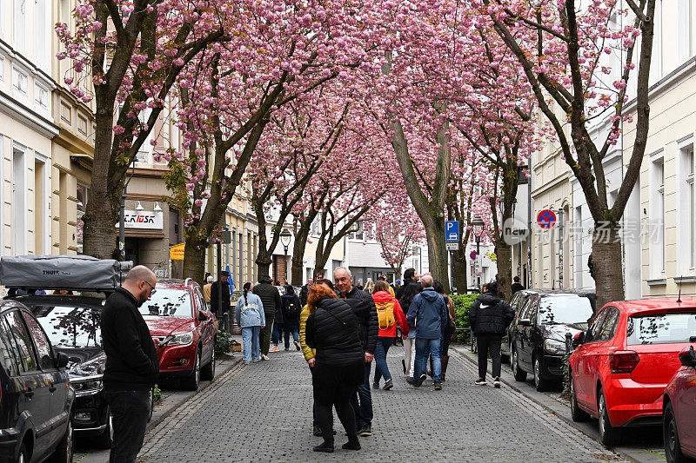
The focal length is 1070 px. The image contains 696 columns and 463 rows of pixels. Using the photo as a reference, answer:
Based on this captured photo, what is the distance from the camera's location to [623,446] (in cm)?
1112

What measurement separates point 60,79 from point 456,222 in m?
11.1

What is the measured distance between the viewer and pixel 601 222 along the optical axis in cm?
1544

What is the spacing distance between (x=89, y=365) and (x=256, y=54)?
11.5 m

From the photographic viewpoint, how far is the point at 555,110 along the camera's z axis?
35281mm

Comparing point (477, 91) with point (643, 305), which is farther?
point (477, 91)

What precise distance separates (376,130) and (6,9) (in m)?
21.8

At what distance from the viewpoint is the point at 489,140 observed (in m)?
27.7

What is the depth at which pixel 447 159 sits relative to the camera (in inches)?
1191

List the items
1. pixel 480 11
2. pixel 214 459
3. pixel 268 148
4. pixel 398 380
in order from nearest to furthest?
pixel 214 459, pixel 480 11, pixel 398 380, pixel 268 148

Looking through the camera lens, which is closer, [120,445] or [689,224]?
[120,445]

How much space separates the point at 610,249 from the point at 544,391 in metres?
2.75

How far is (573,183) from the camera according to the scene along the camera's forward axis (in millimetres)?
32688

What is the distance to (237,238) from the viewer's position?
2132 inches

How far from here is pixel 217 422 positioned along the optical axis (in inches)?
535

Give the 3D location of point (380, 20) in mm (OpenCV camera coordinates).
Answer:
(729, -4721, 23953)

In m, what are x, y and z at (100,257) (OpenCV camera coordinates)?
(-3.58, 0.38, 15.50)

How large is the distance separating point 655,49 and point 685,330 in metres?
15.2

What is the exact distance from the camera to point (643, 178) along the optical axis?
25.3 m

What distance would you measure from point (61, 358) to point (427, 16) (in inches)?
702

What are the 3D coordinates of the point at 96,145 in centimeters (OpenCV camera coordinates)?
(-361, -123, 1538)

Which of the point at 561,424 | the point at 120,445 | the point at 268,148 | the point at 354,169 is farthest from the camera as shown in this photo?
the point at 354,169

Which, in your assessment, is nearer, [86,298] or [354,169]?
[86,298]
